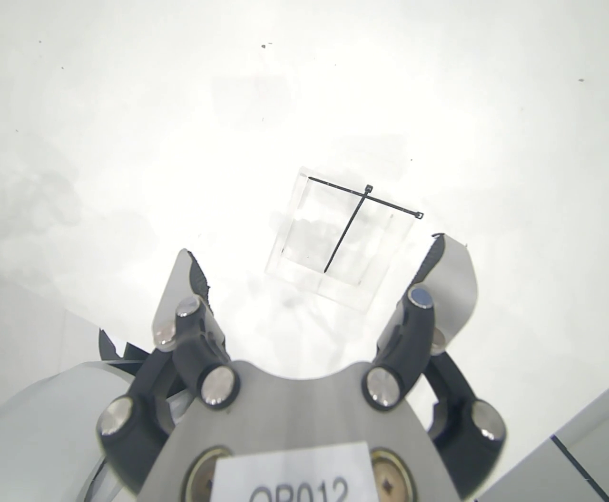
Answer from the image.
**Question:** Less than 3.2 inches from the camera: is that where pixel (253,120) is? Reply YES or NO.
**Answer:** NO

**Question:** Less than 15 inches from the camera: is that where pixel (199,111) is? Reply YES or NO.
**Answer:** YES

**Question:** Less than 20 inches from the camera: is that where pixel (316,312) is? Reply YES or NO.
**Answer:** YES

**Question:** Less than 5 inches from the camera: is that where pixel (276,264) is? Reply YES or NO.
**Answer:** NO

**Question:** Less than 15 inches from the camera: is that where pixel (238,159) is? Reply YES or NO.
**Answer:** YES

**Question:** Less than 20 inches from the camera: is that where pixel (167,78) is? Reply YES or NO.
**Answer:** YES

